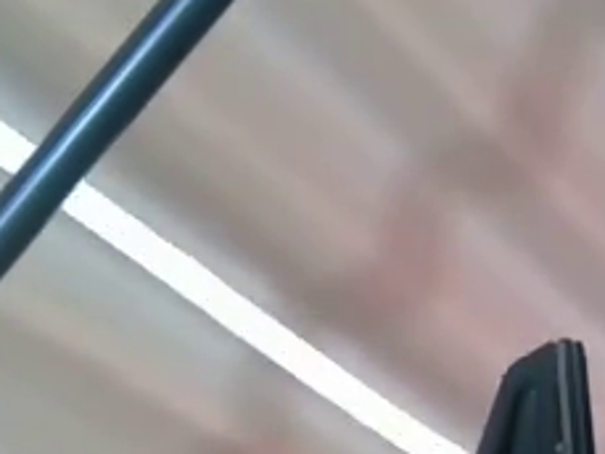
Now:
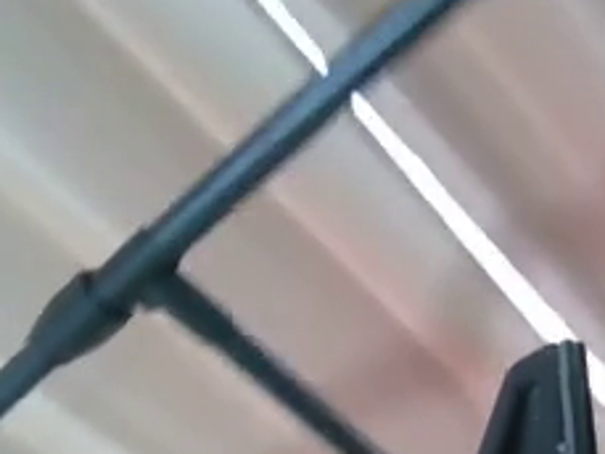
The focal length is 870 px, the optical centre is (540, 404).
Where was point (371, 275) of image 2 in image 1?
[150, 386]
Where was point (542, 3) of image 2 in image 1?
[273, 79]
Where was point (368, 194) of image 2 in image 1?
[126, 301]
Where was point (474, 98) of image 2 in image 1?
[221, 185]
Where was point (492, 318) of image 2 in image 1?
[300, 408]
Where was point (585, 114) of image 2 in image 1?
[343, 183]
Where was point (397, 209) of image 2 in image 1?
[163, 312]
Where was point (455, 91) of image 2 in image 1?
[199, 180]
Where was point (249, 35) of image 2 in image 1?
out of view
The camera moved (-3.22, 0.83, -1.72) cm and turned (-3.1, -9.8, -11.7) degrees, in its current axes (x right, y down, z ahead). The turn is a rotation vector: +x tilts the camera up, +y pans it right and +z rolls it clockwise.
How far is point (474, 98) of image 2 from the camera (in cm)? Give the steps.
In image 1: (221, 185)
Lens distortion: small
With the camera's turn undone = (221, 185) rotated by (3.1, 9.8, 11.7) degrees = (430, 101)
Shift in x = 430 - 474 = -44 px
Pixels from centre = 430 - 540 = -110 px
Depth = (focal length · move right - pixels from centre · move ahead) / shift = (870 · (-3.22) - (-110) · (-1.72)) / (-44) = (-2801.4 - 189.2) / (-44) = -2990.6 / (-44) = 68.0 cm
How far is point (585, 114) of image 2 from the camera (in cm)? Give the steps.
In image 1: (343, 183)
Lens distortion: small
With the camera's turn undone = (343, 183) rotated by (3.1, 9.8, 11.7) degrees = (545, 117)
Shift in x = 545 - 585 = -40 px
Pixels from centre = 545 - 540 = 5 px
Depth = (focal length · move right - pixels from centre · move ahead) / shift = (870 · (-3.22) - 5 · (-1.72)) / (-40) = (-2801.4 - (-8.6)) / (-40) = -2792.8 / (-40) = 69.8 cm
